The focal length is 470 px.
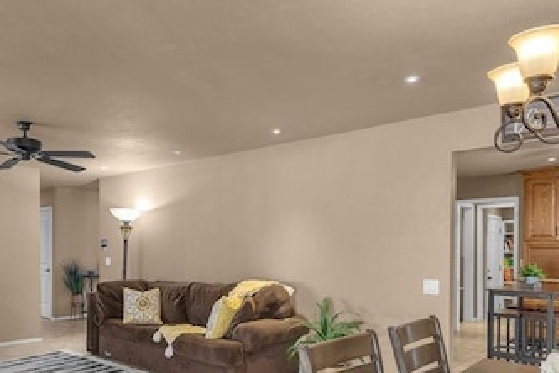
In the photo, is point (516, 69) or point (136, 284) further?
point (136, 284)

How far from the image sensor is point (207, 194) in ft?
19.8

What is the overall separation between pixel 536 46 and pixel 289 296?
3595 millimetres

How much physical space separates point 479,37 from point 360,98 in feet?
3.63

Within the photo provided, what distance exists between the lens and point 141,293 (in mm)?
5460

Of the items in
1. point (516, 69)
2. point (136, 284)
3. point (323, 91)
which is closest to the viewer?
point (516, 69)

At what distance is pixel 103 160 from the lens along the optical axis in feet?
19.7

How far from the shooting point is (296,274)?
514 cm

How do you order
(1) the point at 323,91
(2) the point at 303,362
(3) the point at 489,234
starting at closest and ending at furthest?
(2) the point at 303,362 < (1) the point at 323,91 < (3) the point at 489,234

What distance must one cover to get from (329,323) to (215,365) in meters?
1.13

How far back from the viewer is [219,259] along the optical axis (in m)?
5.81

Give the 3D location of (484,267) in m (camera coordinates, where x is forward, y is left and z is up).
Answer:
(8.82, -3.52, -1.50)

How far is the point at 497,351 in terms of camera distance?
4.76m

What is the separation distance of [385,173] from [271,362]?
2113 millimetres

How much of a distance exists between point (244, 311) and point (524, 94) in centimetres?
313

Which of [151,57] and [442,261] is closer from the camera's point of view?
[151,57]

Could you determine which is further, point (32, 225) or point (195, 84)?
point (32, 225)

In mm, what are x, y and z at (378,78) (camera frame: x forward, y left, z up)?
(3474, -632, 699)

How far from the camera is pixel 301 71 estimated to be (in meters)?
3.29

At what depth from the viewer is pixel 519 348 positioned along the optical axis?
189 inches

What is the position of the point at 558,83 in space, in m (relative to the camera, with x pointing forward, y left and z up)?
(3.81, -1.92, 0.68)

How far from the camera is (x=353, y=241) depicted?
4.79 meters

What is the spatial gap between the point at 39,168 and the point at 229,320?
374 cm
